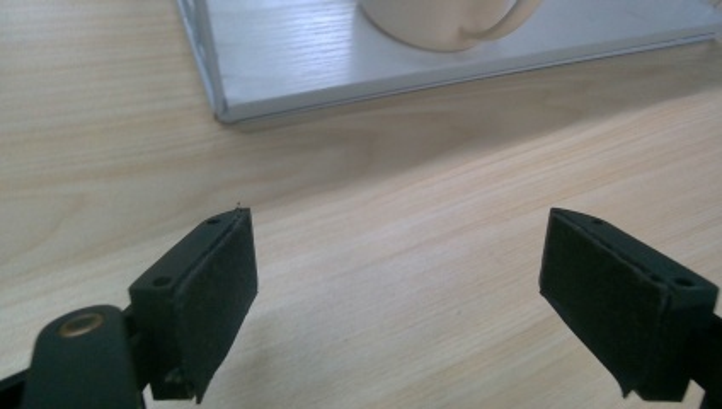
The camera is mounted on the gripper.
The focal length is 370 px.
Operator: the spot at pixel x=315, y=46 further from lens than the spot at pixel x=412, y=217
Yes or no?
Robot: Yes
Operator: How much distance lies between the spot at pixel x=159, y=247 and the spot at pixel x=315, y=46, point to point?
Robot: They're about 12.2 centimetres apart.
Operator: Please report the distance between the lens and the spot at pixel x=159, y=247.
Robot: It's roughly 13.6 centimetres from the lens.
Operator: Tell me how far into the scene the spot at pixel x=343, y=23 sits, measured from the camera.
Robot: I'd estimate 20.5 centimetres.
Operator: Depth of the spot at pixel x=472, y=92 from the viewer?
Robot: Estimated at 21.7 centimetres.
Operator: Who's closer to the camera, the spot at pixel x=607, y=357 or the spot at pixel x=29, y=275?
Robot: It's the spot at pixel x=607, y=357.
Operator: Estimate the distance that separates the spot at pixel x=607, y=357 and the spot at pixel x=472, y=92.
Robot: Estimated: 17.2 centimetres.
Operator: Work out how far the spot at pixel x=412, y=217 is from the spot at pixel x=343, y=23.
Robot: It's about 11.9 centimetres.
